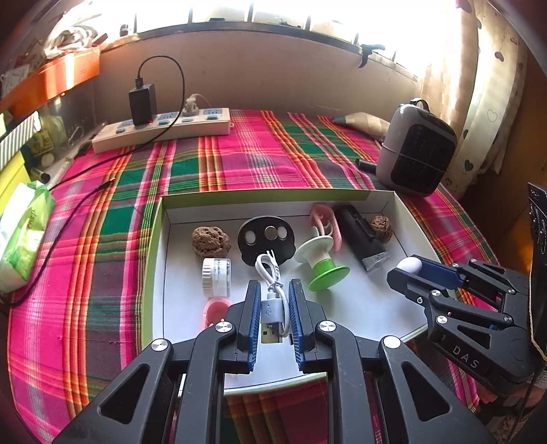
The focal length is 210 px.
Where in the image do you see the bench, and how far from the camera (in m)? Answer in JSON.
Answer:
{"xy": [260, 154], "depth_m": 0.283}

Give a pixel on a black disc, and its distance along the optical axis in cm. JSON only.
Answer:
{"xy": [268, 237], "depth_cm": 16.2}

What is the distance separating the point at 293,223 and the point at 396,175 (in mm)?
178

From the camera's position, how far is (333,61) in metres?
0.391

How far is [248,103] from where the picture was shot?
453 millimetres

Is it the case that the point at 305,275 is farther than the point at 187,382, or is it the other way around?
the point at 305,275

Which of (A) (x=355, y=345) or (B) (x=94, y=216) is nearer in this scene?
(A) (x=355, y=345)

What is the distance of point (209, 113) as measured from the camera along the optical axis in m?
0.312

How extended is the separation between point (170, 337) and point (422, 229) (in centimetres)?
30.9

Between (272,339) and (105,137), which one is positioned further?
(105,137)

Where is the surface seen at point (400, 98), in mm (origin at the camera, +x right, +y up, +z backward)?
(406, 428, -481)

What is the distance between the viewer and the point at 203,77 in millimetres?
376

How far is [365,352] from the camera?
2.58 inches

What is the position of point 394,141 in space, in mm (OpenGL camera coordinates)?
(163, 123, -231)

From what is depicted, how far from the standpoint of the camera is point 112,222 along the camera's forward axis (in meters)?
0.174

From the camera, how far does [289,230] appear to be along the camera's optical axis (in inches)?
6.74

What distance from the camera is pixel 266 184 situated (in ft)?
0.789

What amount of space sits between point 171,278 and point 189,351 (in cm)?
9.5

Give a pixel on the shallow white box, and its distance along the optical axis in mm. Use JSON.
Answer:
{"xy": [274, 196], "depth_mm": 186}

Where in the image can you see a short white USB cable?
(272, 304)

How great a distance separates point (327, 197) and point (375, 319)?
0.122 m

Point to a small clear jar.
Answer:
[216,275]
